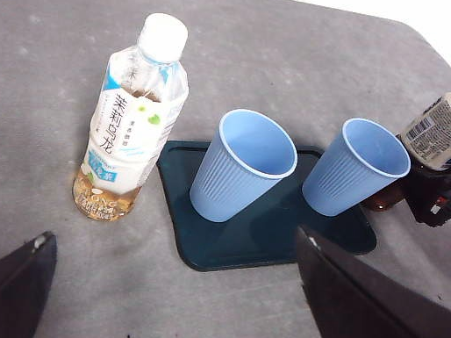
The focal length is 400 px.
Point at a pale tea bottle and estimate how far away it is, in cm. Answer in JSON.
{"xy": [131, 132], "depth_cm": 29.4}
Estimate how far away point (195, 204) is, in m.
0.43
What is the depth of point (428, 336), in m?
0.07
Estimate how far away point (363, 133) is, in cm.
47.2
